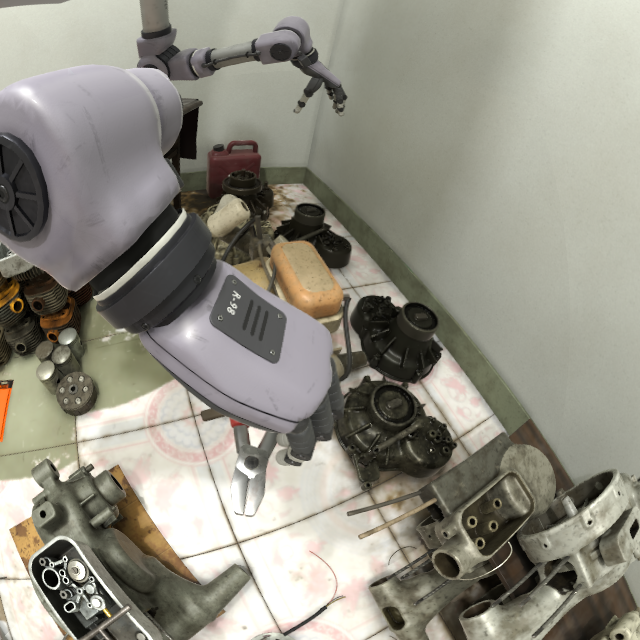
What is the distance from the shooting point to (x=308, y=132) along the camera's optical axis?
1.415 meters

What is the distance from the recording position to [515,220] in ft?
2.192

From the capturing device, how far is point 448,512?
1.233 ft

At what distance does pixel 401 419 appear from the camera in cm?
66.4

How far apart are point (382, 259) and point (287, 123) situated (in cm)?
83.6

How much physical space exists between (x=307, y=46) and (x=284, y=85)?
2.756ft

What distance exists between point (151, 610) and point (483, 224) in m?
1.122

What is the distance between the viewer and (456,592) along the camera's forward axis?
417mm

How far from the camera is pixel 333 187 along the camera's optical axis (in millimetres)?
1388

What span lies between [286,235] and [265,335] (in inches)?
39.44

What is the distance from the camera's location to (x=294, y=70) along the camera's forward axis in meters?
1.133

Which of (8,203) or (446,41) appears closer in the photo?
(8,203)

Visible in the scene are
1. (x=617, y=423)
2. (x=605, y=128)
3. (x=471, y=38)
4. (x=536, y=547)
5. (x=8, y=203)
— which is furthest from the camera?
(x=471, y=38)

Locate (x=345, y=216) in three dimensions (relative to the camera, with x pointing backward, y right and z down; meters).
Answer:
(-1.338, 0.111, -0.452)

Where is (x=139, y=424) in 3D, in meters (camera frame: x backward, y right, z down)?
(-0.616, -0.409, 0.237)

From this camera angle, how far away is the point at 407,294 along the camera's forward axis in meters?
1.094

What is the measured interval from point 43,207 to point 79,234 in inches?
0.68

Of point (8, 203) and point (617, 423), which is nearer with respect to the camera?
point (8, 203)

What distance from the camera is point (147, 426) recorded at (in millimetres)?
618

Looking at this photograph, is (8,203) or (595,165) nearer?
(8,203)

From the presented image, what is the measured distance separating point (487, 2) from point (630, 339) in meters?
0.926

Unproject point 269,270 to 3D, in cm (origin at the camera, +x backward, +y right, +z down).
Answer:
(-65.9, -10.6, -10.4)

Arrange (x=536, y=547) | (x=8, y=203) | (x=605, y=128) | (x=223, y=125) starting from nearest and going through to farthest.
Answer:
(x=8, y=203)
(x=536, y=547)
(x=605, y=128)
(x=223, y=125)
